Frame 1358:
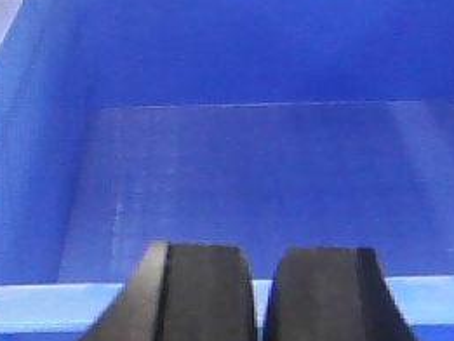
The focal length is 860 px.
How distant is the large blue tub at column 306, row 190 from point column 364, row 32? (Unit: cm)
About 13.9 centimeters.
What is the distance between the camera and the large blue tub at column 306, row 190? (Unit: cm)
About 53.2 centimeters.
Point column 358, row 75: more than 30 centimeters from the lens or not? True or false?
True.
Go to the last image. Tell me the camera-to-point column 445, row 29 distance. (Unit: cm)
About 59.9 centimeters.
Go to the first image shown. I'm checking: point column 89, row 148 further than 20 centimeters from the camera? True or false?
True.
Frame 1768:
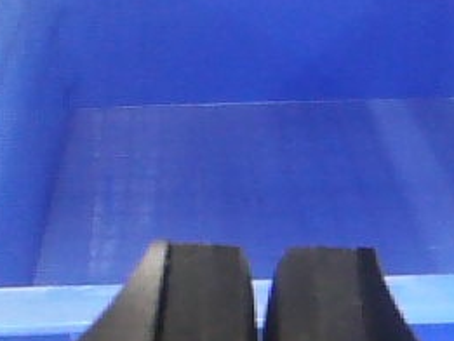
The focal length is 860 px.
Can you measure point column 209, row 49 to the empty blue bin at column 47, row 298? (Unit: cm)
About 44.2 centimeters.
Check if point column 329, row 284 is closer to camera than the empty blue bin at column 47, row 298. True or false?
True.
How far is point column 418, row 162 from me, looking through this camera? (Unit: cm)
About 55.5 centimeters.
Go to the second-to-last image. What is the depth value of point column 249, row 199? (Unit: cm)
About 52.2 centimeters.
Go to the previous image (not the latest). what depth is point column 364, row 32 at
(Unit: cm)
About 60.1 centimeters.
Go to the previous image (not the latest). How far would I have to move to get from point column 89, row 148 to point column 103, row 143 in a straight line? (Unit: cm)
About 1.1 centimeters.
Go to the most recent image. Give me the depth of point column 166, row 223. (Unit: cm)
About 49.8 centimeters.
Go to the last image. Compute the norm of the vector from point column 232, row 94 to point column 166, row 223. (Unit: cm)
About 15.9 centimeters.
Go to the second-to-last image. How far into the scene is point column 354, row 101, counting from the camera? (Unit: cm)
About 63.2 centimeters.
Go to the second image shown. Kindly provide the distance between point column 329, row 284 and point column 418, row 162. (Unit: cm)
About 46.4 centimeters.
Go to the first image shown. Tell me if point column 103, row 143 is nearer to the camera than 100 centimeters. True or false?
True.
